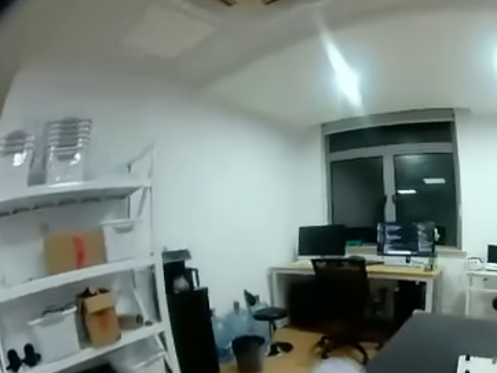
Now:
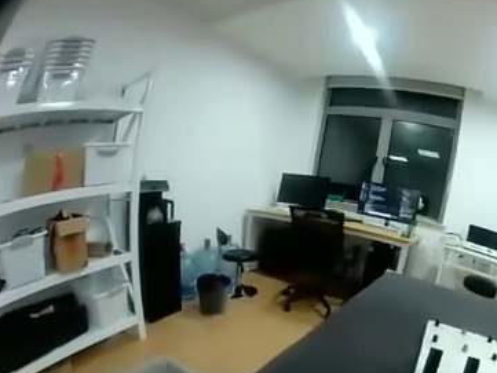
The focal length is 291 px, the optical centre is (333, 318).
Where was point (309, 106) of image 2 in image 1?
[311, 157]
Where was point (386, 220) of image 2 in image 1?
[406, 257]
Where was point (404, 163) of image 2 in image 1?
[412, 195]
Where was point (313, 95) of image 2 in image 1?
[313, 145]
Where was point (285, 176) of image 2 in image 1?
[302, 230]
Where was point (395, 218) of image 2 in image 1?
[415, 253]
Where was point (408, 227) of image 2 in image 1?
[429, 260]
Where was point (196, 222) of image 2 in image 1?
[222, 286]
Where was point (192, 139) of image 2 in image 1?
[205, 206]
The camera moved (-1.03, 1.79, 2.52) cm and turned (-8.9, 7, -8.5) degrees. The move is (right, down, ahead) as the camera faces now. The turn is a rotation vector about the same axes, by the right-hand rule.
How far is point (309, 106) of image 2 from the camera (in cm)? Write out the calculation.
Match in image 1: (311, 157)
Lens distortion: too large to triangulate
Depth by eye ≈ 287.6 cm
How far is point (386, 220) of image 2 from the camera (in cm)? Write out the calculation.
Match in image 1: (406, 257)
Lens distortion: too large to triangulate
Depth by eye ≈ 261.8 cm
